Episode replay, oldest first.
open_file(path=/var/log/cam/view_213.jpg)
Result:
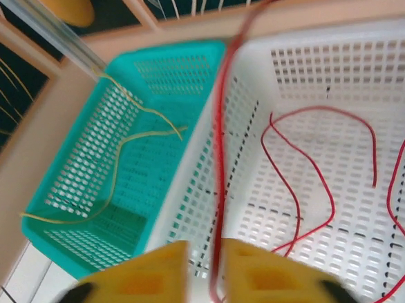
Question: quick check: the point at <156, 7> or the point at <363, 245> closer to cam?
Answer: the point at <363, 245>

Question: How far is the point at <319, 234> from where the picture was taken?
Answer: 0.306 m

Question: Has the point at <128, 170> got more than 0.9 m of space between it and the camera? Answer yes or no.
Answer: no

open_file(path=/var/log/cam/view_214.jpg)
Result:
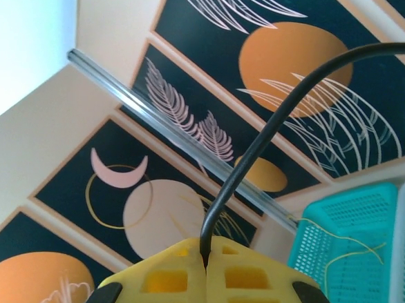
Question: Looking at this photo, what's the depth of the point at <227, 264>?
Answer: 0.071 m

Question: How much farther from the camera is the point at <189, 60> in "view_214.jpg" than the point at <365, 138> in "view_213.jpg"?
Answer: 0.346 m

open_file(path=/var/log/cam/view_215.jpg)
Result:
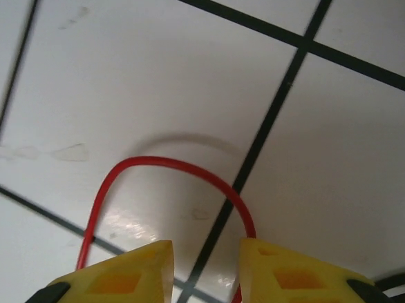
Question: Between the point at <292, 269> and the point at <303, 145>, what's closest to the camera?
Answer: the point at <292, 269>

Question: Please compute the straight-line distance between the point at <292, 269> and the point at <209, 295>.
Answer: 0.049 m

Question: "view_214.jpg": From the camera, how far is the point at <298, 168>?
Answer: 0.785 m

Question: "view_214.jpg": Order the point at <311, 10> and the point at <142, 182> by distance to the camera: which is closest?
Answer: the point at <311, 10>

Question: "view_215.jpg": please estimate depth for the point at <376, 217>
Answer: 0.094 m

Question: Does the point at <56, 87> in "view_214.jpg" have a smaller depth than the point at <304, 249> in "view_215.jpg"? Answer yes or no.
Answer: no

